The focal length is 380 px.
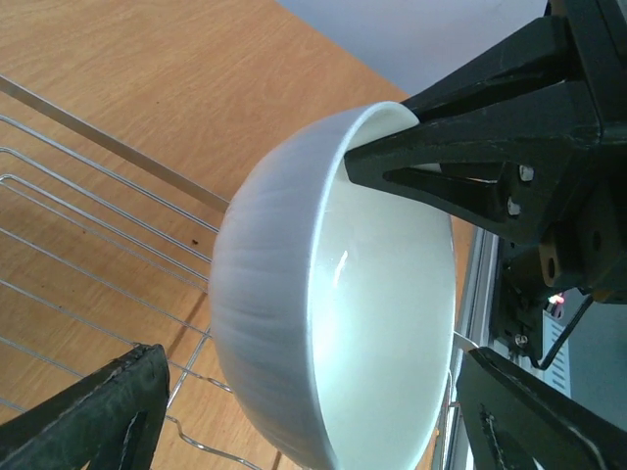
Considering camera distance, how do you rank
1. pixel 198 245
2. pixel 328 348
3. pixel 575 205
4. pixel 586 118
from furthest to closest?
pixel 198 245, pixel 328 348, pixel 575 205, pixel 586 118

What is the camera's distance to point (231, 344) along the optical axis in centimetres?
9.4

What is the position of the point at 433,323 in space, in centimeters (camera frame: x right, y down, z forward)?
(5.4, 4.0, 16.8)

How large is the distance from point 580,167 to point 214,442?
0.28 meters

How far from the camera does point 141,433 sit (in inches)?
3.23

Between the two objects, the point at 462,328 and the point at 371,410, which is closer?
the point at 371,410

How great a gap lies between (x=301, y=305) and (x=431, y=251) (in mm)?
115

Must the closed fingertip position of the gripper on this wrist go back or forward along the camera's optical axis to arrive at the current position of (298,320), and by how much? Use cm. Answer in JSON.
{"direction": "back", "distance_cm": 1.8}

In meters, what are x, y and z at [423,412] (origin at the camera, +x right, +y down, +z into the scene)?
(0.042, 0.067, 0.142)

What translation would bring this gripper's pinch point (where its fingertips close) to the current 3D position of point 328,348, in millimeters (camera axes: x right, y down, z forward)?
(7, 17, 74)

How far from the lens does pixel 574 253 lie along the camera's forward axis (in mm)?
130

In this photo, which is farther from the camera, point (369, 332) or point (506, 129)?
point (369, 332)

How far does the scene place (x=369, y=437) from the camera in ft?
0.43

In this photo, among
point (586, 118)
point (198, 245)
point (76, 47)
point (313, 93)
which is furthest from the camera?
point (313, 93)

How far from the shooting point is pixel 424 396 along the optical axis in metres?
0.15

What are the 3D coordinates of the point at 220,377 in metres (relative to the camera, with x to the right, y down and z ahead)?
(-0.071, 0.116, 0.304)

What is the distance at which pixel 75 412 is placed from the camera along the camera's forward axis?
0.06 m

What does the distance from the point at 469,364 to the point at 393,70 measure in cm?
67.1

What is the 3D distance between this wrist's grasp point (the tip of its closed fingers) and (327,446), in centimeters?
1.8

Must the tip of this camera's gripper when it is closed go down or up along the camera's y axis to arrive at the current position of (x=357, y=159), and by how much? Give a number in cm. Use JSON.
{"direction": "up", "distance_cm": 6.2}

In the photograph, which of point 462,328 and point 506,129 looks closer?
point 506,129

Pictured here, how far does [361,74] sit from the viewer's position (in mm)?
609

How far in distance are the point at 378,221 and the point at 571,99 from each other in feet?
0.29

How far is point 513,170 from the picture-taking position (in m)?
0.13

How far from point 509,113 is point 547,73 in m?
0.02

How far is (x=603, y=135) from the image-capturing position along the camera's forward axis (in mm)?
99

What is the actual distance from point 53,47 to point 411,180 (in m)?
0.43
